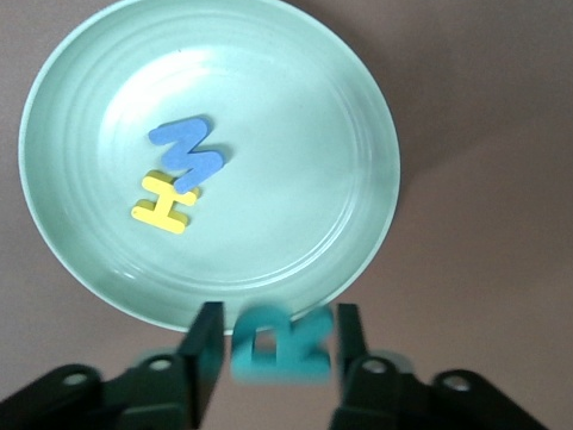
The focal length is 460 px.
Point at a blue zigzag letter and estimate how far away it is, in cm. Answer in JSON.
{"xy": [187, 134], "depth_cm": 25.2}
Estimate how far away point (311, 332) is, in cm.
14.8
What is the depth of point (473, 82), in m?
0.258
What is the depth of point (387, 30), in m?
0.246
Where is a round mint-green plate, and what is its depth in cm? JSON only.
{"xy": [290, 222], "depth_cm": 27.6}
